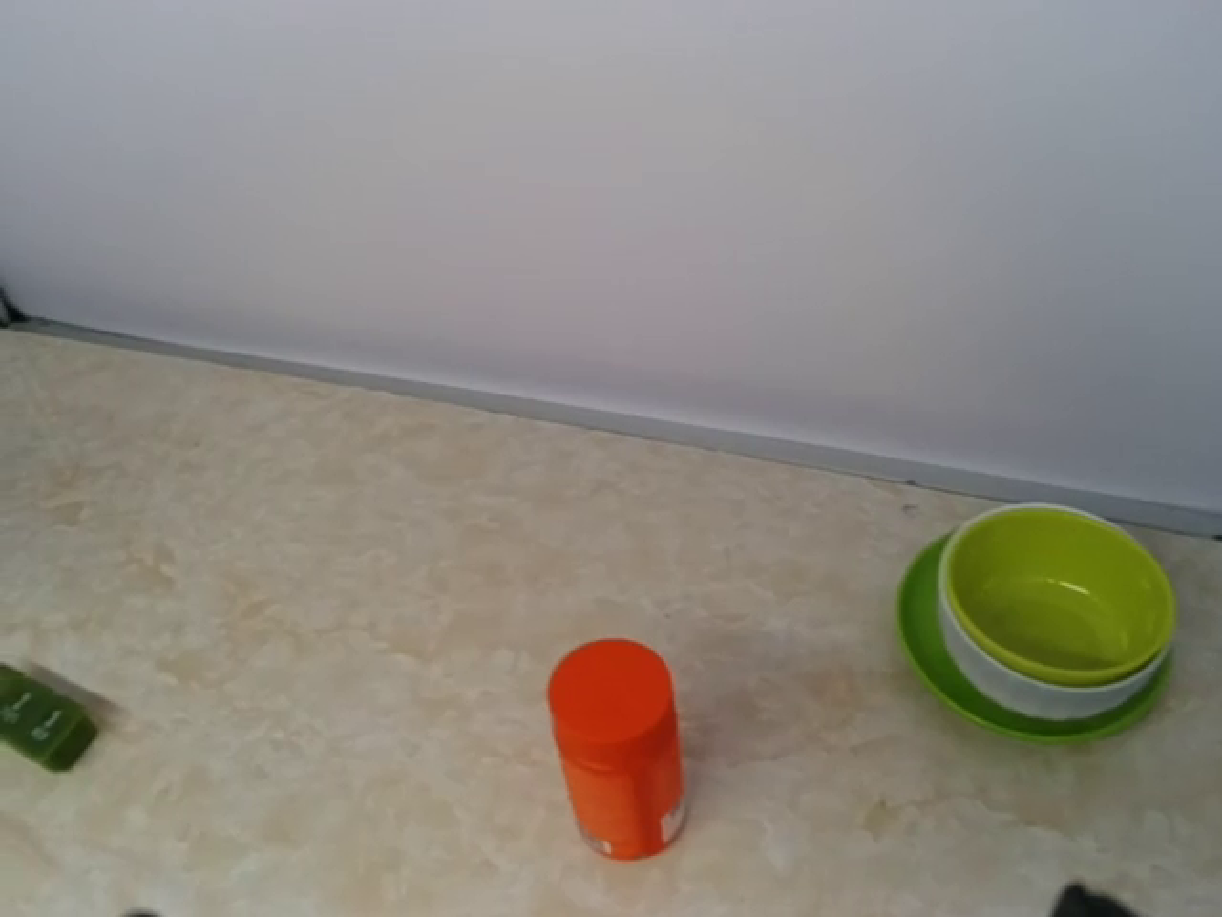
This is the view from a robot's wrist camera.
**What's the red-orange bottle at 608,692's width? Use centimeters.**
~4.8 centimeters.

